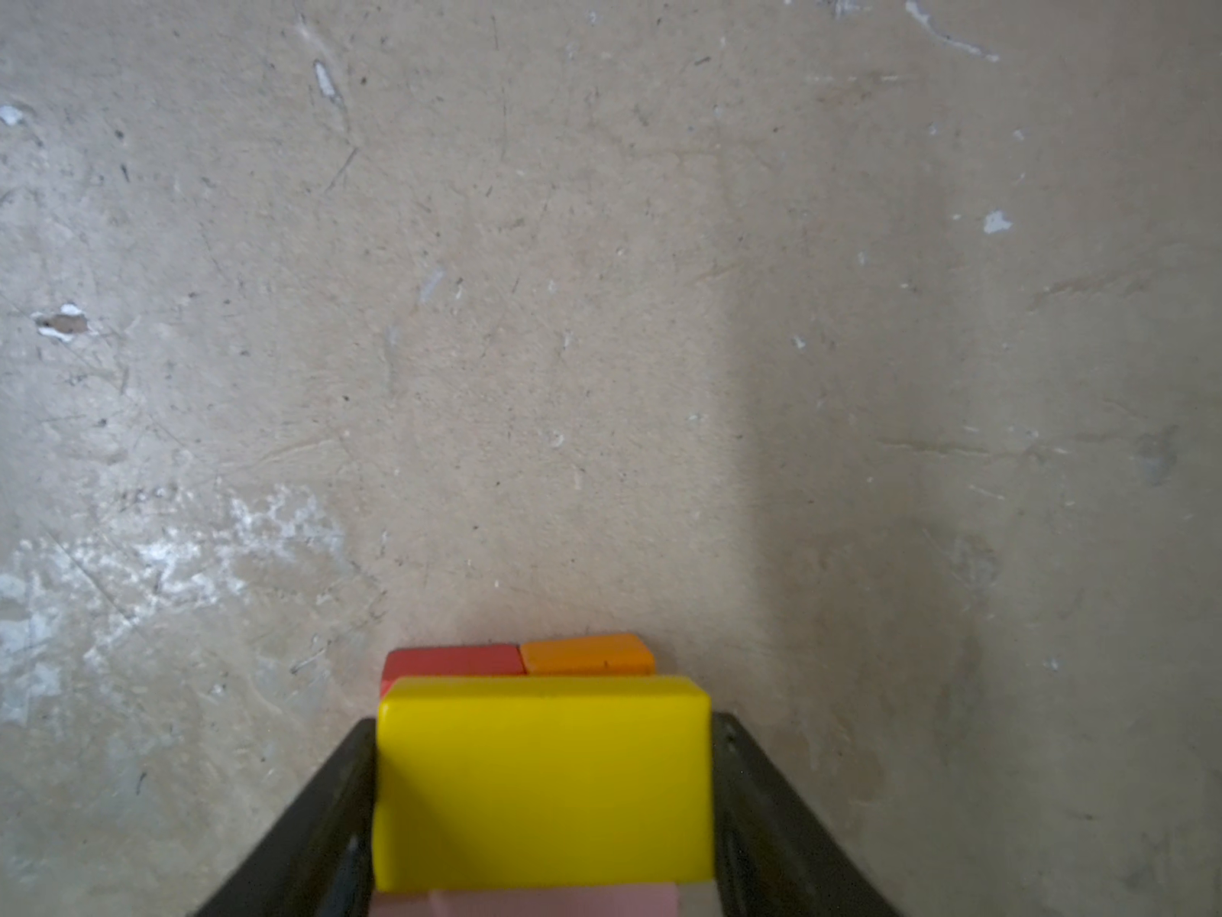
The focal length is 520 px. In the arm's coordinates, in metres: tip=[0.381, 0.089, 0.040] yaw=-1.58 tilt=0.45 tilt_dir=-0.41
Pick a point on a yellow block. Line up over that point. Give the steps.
Yellow block: pixel (543, 781)
Going straight down, the gripper lands at: (533, 750)
Gap right in the image ≈ 0.000 m
Gap up in the image ≈ 0.001 m
Image right, in the arm's axes = (cos(yaw), sin(yaw)) = (cos(-1.58), sin(-1.58)) = (-0.009, -1.000)
Image up, in the arm's axes = (-sin(yaw), cos(yaw)) = (1.000, -0.009)
Move = gap right × image right + gap up × image up = 0.000 × (-0.009, -1.000) + 0.001 × (1.000, -0.009) = (0.001, 0.000) m
Goal = tip + move = (0.381, 0.089) + (0.001, 0.000) = (0.382, 0.089) m
Distance to move = √(0.001² + 0.000²) = 0.001 m
Lined up already (within 0.02 m)? 0.001 < 0.02, so yes
